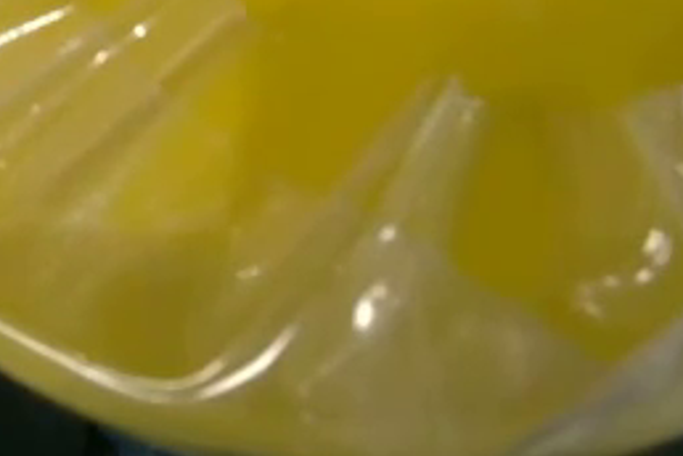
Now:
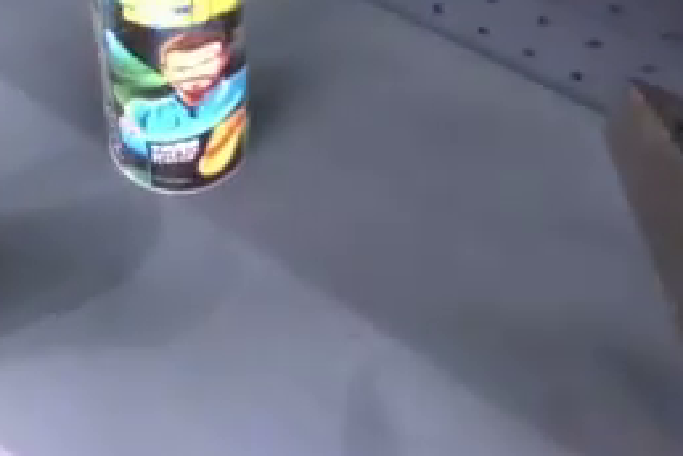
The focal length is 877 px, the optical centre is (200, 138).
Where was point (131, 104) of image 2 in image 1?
out of view
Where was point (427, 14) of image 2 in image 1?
out of view
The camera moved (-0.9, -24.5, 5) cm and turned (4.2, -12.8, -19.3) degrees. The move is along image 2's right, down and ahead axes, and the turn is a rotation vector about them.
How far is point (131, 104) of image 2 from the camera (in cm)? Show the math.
Match in image 1: out of view, so can't triangulate
Depth ~ 34.9 cm
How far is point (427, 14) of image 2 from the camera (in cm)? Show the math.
Match in image 1: out of view, so can't triangulate
Depth ~ 45.5 cm
